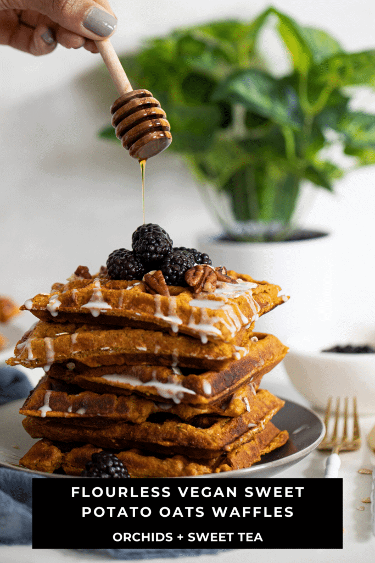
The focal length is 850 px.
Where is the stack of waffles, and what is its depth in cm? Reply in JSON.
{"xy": [151, 374], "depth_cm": 43.6}
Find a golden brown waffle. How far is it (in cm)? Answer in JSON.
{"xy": [152, 463], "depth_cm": 43.8}
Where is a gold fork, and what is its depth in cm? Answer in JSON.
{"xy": [337, 441], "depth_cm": 52.9}
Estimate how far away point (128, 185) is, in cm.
103.7
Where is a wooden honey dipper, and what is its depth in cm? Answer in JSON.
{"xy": [135, 111], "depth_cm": 45.2}
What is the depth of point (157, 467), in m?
0.44
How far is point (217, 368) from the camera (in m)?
0.43
